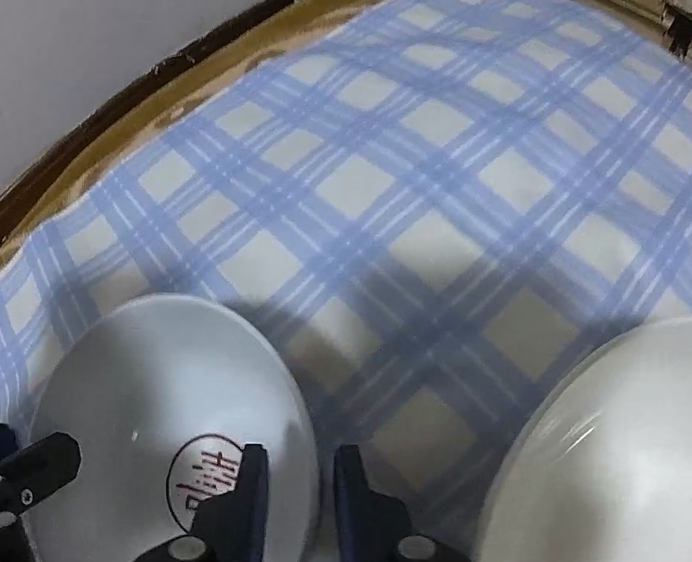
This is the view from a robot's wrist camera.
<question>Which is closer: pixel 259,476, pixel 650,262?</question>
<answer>pixel 259,476</answer>
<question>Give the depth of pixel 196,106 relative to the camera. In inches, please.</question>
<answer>roughly 11.2 inches</answer>
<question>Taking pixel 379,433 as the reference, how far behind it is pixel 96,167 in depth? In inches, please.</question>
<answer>roughly 5.0 inches</answer>
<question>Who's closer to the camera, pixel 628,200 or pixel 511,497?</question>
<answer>pixel 511,497</answer>
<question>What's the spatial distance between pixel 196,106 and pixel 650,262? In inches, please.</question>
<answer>roughly 10.9 inches</answer>
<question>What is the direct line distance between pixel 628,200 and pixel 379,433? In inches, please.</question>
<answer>roughly 6.3 inches</answer>
